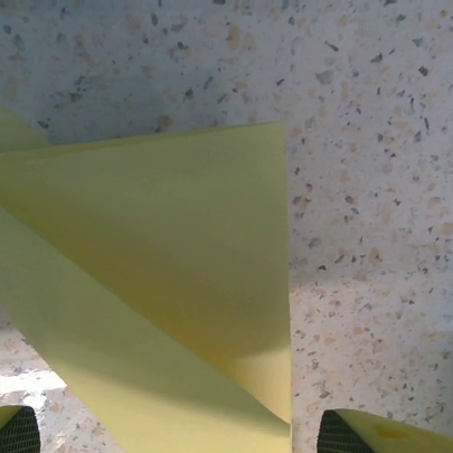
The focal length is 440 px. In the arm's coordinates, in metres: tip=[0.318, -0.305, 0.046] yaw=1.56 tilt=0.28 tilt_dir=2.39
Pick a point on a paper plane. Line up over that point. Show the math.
Paper plane: pixel (150, 291)
Spot straight below the gripper: (156, 356)
Error right in the image: about -0.002 m
Error up in the image: about 0.022 m
Image right, in the arm's axes = (cos(yaw), sin(yaw)) = (cos(1.56), sin(1.56)) = (0.011, 1.000)
Image up, in the arm's axes = (-sin(yaw), cos(yaw)) = (-1.000, 0.011)
Move = error right * image right + error up * image up = -0.002 * (0.011, 1.000) + 0.022 * (-1.000, 0.011) = (-0.022, -0.002) m
Goal = tip + move = (0.318, -0.305) + (-0.022, -0.002) = (0.296, -0.307) m
Distance to move = sqrt((-0.022)^2 + (-0.002)^2) = 0.022 m
Lined up already (within 0.02 m)? 0.022 >= 0.02, so no
